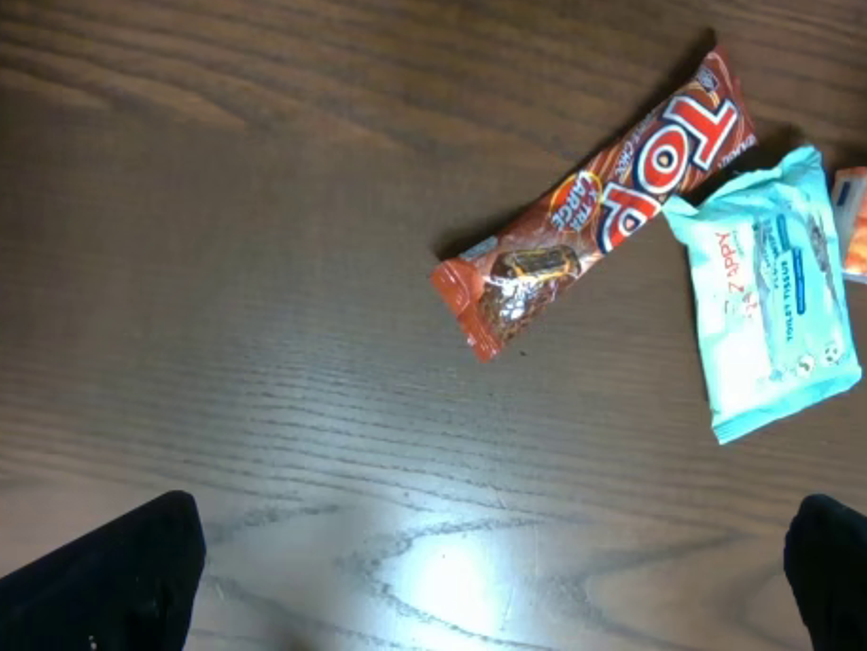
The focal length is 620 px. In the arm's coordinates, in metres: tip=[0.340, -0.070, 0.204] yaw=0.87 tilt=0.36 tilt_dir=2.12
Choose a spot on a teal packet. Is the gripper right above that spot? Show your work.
Teal packet: pixel (758, 235)
Going straight down, the gripper lands at: (438, 330)
Error right in the image ≈ 0.144 m
Error up in the image ≈ 0.050 m
Image right, in the arm's axes = (cos(yaw), sin(yaw)) = (cos(0.87), sin(0.87)) = (0.645, 0.764)
Image up, in the arm's axes = (-sin(yaw), cos(yaw)) = (-0.764, 0.645)
Move = error right × image right + error up × image up = 0.144 × (0.645, 0.764) + 0.050 × (-0.764, 0.645) = (0.055, 0.142) m
New position = tip + move = (0.340, -0.070) + (0.055, 0.142) = (0.395, 0.072) m
Distance to move = √(0.055² + 0.142²) = 0.152 m
Lined up (within 0.02 m)? 0.152 ≥ 0.02, so no
